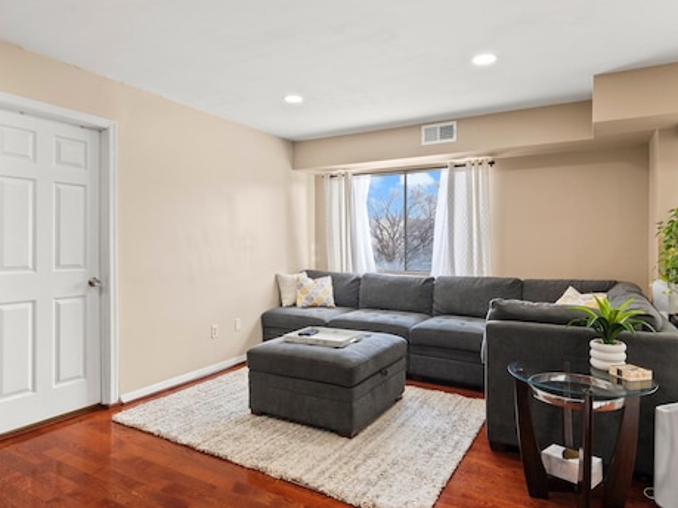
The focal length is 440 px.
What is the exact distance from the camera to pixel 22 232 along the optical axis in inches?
116

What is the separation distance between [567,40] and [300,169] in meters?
3.38

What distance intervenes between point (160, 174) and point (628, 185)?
4194mm

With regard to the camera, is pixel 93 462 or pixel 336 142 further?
pixel 336 142

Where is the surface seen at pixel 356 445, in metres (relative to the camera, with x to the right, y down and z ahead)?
(0.11, 1.14, 2.70)

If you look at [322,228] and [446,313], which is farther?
[322,228]

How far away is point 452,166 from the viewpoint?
4803mm

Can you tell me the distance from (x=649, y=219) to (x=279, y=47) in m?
3.45

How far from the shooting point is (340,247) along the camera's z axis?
553cm

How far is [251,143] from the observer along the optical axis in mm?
4756

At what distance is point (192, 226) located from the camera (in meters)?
4.07

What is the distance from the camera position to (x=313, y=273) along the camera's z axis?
5.45 metres

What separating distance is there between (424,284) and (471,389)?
129 centimetres

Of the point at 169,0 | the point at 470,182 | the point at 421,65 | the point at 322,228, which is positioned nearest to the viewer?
the point at 169,0

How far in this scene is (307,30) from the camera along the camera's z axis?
2.51 m

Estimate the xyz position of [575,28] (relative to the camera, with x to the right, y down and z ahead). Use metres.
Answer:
(1.36, -1.29, 2.45)

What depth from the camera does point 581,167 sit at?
420 centimetres

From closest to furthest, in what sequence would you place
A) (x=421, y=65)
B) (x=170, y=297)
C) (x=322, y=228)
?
(x=421, y=65), (x=170, y=297), (x=322, y=228)

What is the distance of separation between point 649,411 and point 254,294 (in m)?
3.62

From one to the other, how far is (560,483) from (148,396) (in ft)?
9.78

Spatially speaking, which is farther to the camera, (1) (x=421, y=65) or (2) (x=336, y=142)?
(2) (x=336, y=142)

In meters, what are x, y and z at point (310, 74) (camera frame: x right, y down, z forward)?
(-0.20, -1.32, 3.20)

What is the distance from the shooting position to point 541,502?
213 centimetres
